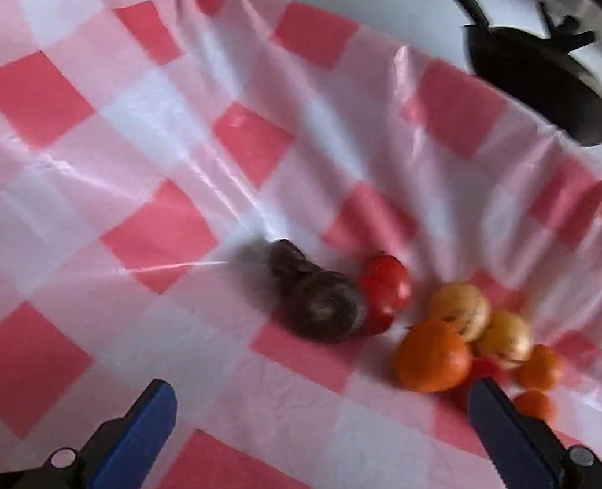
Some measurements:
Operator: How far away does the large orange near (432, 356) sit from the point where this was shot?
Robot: 17.1 cm
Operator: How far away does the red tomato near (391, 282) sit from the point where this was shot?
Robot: 22.8 cm
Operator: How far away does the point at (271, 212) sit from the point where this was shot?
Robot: 25.1 cm
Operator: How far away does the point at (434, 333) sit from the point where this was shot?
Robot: 17.7 cm
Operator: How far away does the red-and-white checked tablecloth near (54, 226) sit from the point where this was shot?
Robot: 14.4 cm
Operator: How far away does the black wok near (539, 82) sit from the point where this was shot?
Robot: 34.9 cm
